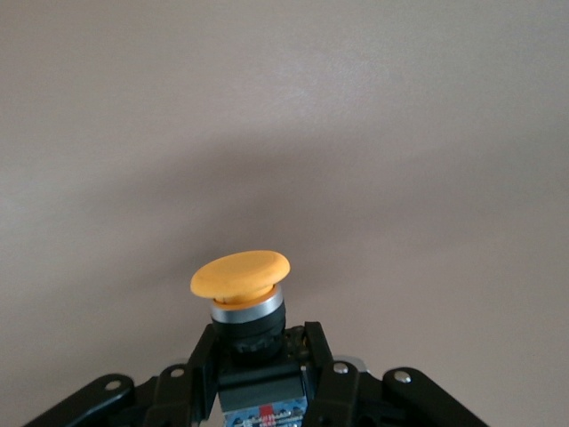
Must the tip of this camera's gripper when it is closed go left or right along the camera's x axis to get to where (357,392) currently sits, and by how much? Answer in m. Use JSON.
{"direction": "right", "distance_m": 0.033}

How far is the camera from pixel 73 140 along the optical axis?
0.258 m

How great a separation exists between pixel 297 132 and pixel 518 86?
17.1cm

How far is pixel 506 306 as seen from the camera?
0.301 meters

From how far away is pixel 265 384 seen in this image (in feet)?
0.414

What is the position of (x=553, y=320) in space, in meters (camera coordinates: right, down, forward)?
(0.240, 0.095, 0.306)

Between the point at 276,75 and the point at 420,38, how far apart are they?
0.108 meters

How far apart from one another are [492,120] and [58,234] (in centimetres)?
35.4

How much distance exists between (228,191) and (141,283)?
108 millimetres

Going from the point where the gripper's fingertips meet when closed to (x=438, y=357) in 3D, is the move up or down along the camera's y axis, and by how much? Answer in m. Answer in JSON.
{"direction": "down", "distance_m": 0.070}

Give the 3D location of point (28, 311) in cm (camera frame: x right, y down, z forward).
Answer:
(-21.9, 8.2, 29.0)

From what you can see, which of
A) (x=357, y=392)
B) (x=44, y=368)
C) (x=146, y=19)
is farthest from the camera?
(x=44, y=368)

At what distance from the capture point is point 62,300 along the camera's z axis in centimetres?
28.8

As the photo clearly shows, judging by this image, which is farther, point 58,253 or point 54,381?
point 54,381

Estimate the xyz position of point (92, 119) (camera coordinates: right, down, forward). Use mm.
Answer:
(-145, -71, 255)

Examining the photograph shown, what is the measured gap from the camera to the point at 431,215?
0.280 m

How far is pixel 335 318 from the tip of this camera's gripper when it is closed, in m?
0.148

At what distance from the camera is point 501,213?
11.08 inches

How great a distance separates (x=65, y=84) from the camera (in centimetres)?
24.9

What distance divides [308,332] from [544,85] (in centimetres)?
26.2

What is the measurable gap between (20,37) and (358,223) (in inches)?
11.10

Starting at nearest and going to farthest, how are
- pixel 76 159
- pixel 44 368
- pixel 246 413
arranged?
pixel 246 413, pixel 76 159, pixel 44 368

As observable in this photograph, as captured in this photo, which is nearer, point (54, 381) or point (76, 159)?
point (76, 159)

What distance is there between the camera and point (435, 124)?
26.3 cm

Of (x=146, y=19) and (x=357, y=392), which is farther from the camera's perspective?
(x=146, y=19)

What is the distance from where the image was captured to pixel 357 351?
30.8 cm

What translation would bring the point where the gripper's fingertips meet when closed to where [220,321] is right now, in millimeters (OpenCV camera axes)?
(-14, -19, -34)
